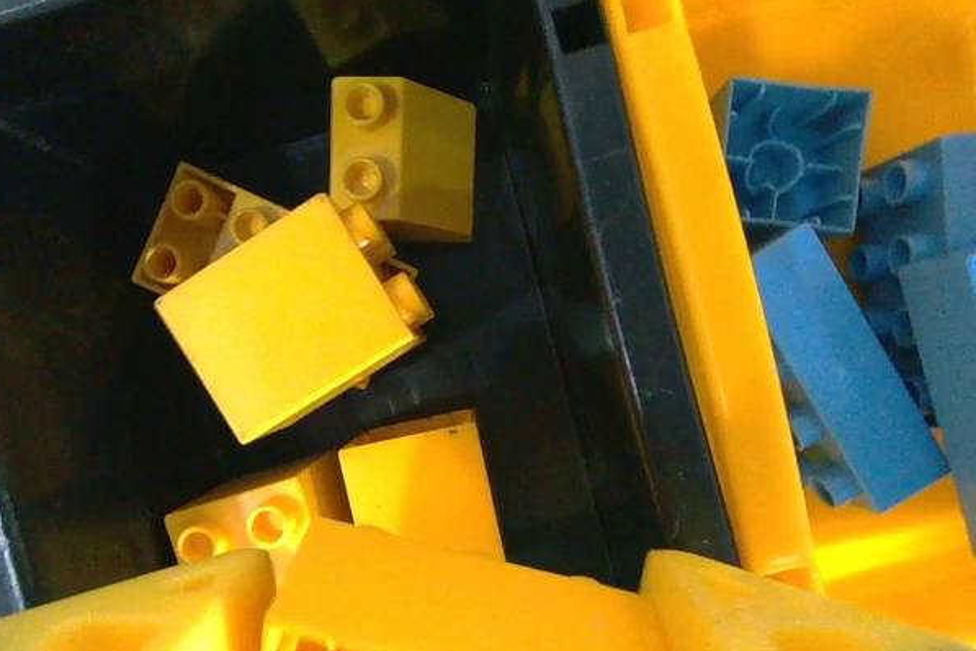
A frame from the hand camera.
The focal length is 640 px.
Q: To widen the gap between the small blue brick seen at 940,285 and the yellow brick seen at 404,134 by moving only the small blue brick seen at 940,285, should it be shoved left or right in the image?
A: right
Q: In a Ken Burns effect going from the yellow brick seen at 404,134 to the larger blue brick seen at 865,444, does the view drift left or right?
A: right
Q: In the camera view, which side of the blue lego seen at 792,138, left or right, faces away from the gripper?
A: right
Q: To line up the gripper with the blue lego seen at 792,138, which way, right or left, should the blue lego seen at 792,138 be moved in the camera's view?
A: left
